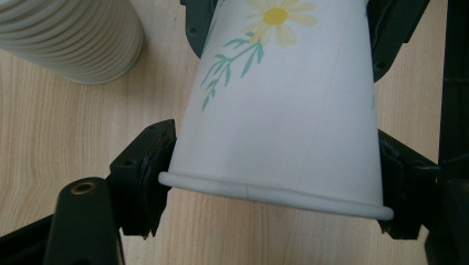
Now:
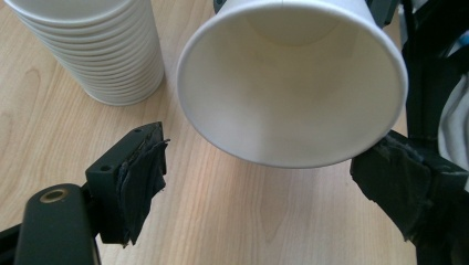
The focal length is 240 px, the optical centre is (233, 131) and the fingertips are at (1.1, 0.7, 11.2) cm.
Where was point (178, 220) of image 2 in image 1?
[184, 203]
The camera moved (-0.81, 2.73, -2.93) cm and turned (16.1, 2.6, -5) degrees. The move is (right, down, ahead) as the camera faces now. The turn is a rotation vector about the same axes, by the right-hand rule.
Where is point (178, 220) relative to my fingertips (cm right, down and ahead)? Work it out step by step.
Same point in image 1: (184, 203)
Lens distortion: small
With the camera's turn undone = (184, 203) rotated by (-16.1, -2.6, 5) degrees = (155, 281)
Shift in y = 281 - 220 = 61 px
Pixels from centre = 281 - 131 = 150 px
Depth = (focal length * move down - pixels from centre * move ahead) / shift = (240 * 2.73 - 150 * (-2.93)) / 61 = (655.2 - (-439.5)) / 61 = 1094.7 / 61 = 17.9 cm
Right of the camera = (x - centre x) * depth / focal length = (178 - 233) * 17.9 / 240 = -4.1 cm
Down from the camera = (y - centre y) * depth / focal length = (220 - 131) * 17.9 / 240 = 6.6 cm
From the fingertips = (right, down, depth) - fingertips = (-4.1, 6.6, 17.9) - (1.1, 0.7, 11.2) = (-5.2, 5.9, 6.7) cm
Would the fingertips close on that exact spot? no
